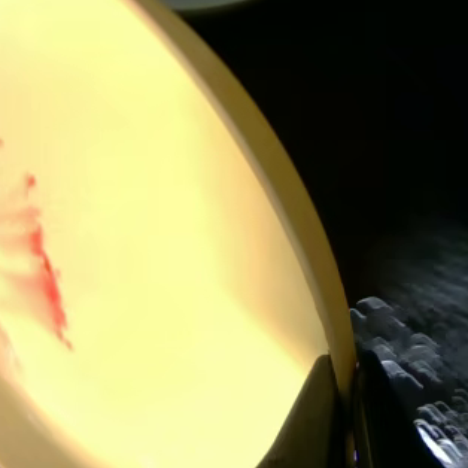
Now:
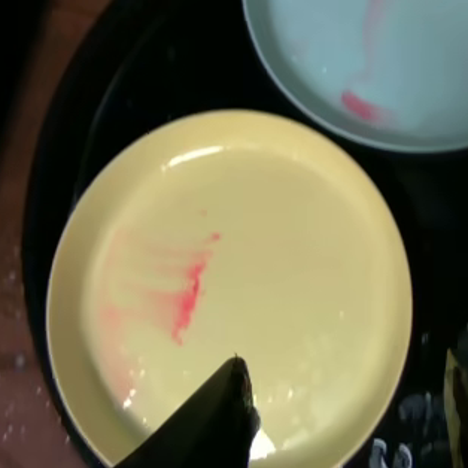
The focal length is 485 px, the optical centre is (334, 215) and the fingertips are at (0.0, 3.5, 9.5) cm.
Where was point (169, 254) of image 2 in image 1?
[0, 219]
